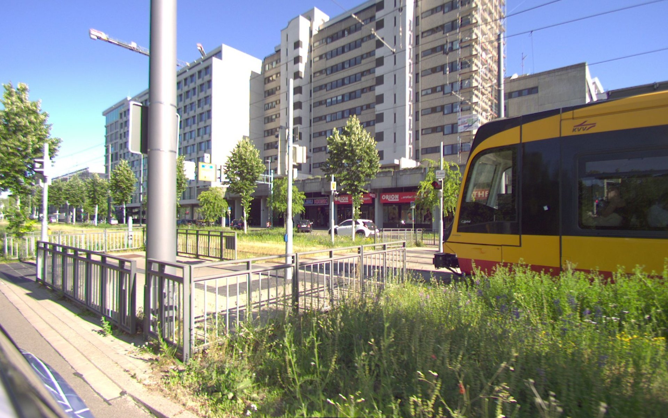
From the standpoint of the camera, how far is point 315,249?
54.4ft

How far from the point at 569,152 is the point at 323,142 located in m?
58.1

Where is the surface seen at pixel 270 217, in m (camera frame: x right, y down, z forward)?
(-7.55, 1.22, 44.78)

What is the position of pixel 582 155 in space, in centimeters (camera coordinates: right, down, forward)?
(402, -81, 551)

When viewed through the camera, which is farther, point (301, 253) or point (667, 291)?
point (301, 253)

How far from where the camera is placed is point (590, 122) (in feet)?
18.0

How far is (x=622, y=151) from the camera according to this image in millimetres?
5156

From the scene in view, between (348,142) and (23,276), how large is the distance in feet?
46.2

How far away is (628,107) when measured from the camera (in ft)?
17.0

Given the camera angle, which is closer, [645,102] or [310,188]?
[645,102]

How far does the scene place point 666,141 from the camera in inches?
191

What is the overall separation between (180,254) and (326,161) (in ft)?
163

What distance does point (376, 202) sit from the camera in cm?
4106

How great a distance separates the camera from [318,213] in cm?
5472

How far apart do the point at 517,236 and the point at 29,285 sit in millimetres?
10156

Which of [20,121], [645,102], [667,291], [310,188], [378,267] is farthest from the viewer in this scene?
[310,188]

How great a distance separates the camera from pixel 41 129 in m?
16.3

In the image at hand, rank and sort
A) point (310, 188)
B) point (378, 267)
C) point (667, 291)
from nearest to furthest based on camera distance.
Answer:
point (667, 291)
point (378, 267)
point (310, 188)

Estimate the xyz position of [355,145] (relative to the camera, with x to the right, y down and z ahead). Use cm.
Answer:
(139, -323, 1848)

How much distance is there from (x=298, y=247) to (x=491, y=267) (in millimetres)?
12048

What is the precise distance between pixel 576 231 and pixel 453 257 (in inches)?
81.9

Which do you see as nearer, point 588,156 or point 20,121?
point 588,156

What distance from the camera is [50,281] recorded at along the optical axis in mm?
6866
